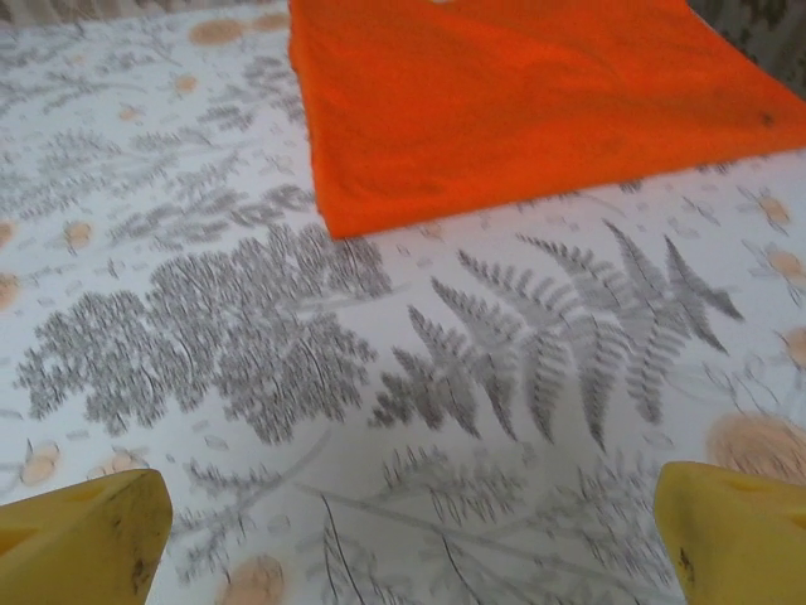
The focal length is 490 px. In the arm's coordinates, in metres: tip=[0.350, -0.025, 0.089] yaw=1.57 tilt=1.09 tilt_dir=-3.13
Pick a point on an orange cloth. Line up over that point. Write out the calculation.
Orange cloth: pixel (448, 106)
Going straight down, the gripper lands at: (421, 561)
Offset right in the image ≈ 0.022 m
Offset up in the image ≈ 0.212 m
Image right, in the arm's axes = (cos(yaw), sin(yaw)) = (cos(1.57), sin(1.57)) = (0.001, 1.000)
Image up, in the arm's axes = (-sin(yaw), cos(yaw)) = (-1.000, 0.001)
Move = offset right * image right + offset up * image up = 0.022 * (0.001, 1.000) + 0.212 * (-1.000, 0.001) = (-0.212, 0.022) m
Goal = tip + move = (0.350, -0.025) + (-0.212, 0.022) = (0.138, -0.003) m
Distance to move = sqrt((-0.212)^2 + 0.022^2) = 0.213 m
Lined up to begin with (within 0.02 m)? 0.213 >= 0.02, so no
